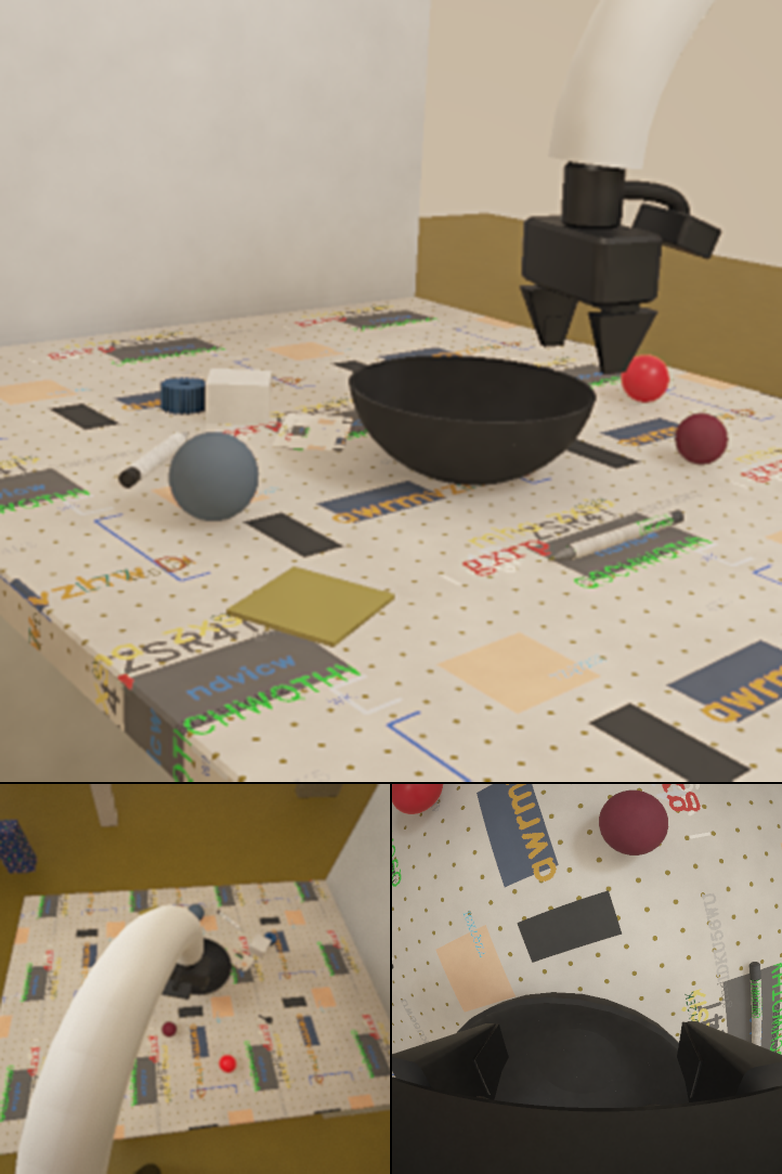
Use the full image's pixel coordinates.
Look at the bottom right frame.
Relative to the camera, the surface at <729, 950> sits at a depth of 157 mm.
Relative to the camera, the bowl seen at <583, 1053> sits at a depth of 194 mm.
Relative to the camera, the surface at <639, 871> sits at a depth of 146 mm.
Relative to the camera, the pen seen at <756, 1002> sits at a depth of 160 mm.
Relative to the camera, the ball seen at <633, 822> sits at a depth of 102 mm.
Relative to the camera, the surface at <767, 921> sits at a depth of 145 mm.
